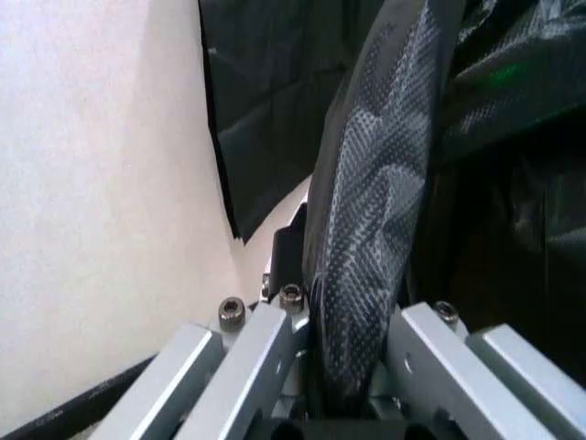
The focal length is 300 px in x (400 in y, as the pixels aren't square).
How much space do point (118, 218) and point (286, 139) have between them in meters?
0.22

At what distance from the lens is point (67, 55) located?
274mm

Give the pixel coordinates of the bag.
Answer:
(366, 230)

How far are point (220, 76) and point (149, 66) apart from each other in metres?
0.09

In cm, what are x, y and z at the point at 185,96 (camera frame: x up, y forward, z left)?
(10.8, 33.6, 12.1)

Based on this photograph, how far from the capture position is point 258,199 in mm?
376

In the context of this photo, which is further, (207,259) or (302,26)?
(207,259)

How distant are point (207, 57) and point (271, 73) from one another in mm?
91

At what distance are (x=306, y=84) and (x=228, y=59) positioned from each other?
13.2cm

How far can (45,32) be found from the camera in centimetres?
26.1

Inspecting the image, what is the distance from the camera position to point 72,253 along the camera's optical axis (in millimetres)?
345

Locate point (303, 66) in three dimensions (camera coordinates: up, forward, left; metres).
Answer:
(0.148, 0.375, -0.015)

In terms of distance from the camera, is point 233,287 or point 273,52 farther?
point 233,287

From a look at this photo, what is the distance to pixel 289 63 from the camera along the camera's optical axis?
1.172 ft

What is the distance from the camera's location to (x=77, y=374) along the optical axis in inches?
16.20

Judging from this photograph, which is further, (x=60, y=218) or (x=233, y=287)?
(x=233, y=287)

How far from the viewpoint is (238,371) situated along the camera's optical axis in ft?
0.22

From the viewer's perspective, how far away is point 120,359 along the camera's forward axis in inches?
17.16
